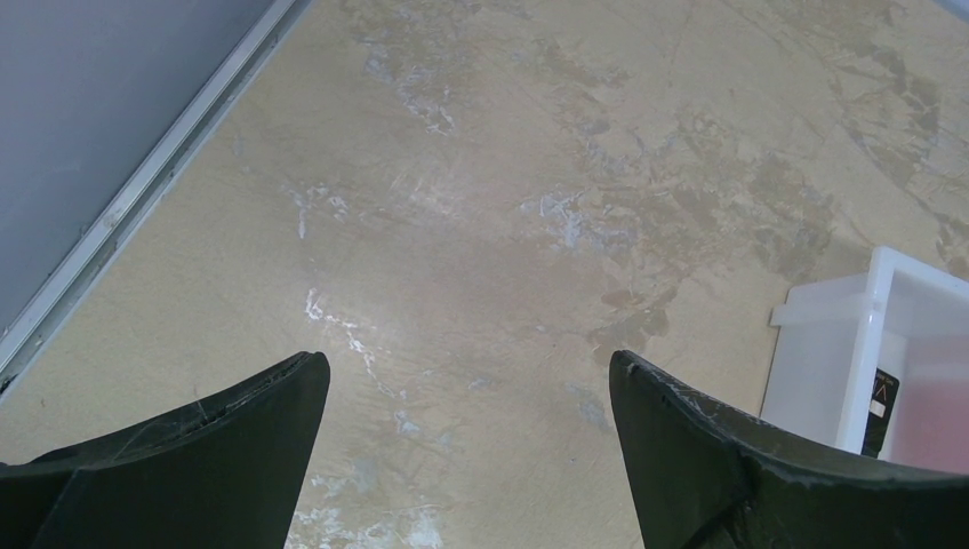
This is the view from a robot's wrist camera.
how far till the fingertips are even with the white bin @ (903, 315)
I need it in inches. 4.4 in
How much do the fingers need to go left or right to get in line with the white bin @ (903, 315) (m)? 0.271 m right
